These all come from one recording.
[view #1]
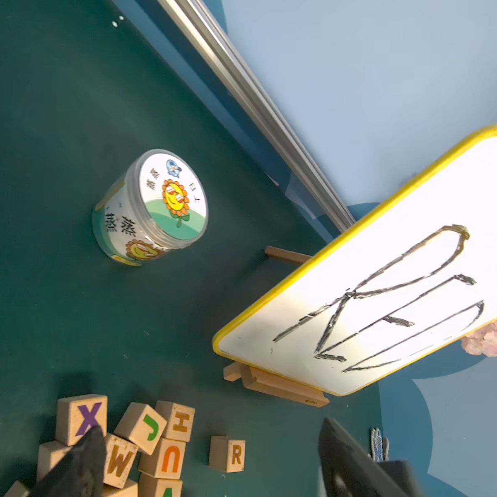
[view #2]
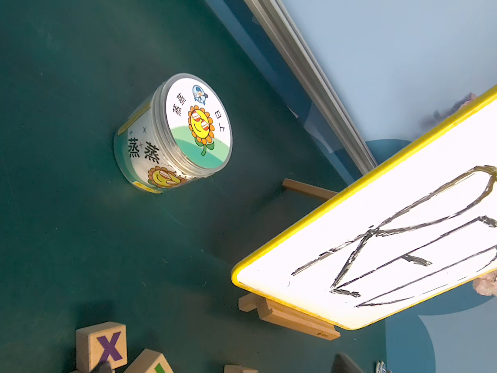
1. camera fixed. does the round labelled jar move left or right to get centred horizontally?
right
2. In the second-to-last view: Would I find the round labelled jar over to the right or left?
left
